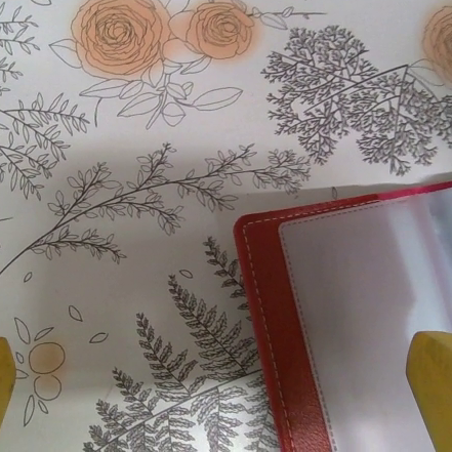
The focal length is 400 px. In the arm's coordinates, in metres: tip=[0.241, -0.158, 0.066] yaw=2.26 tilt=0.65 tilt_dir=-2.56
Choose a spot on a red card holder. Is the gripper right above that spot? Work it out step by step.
Red card holder: pixel (294, 393)
Going straight down, the gripper lands at: (199, 328)
Error right in the picture ~ 0.031 m
Error up in the picture ~ -0.020 m
Picture right, in the arm's axes = (cos(yaw), sin(yaw)) = (cos(2.26), sin(2.26)) = (-0.636, 0.772)
Picture up, in the arm's axes = (-sin(yaw), cos(yaw)) = (-0.772, -0.636)
Move = error right * picture right + error up * picture up = 0.031 * (-0.636, 0.772) + (-0.020) * (-0.772, -0.636) = (-0.004, 0.037) m
New position = tip + move = (0.241, -0.158) + (-0.004, 0.037) = (0.237, -0.121) m
Distance to move = sqrt((-0.004)**2 + 0.037**2) = 0.037 m
Lined up (within 0.02 m)? 0.037 >= 0.02, so no
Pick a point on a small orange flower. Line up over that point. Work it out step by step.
Small orange flower: pixel (121, 31)
Going straight down, the gripper lands at: (199, 328)
Error right in the picture ~ -0.030 m
Error up in the picture ~ 0.118 m
Picture right, in the arm's axes = (cos(yaw), sin(yaw)) = (cos(2.26), sin(2.26)) = (-0.636, 0.772)
Picture up, in the arm's axes = (-sin(yaw), cos(yaw)) = (-0.772, -0.636)
Move = error right * picture right + error up * picture up = -0.030 * (-0.636, 0.772) + 0.118 * (-0.772, -0.636) = (-0.072, -0.098) m
New position = tip + move = (0.241, -0.158) + (-0.072, -0.098) = (0.169, -0.256) m
Distance to move = sqrt((-0.072)**2 + (-0.098)**2) = 0.122 m
Lined up before the move (within 0.02 m)? 0.122 >= 0.02, so no
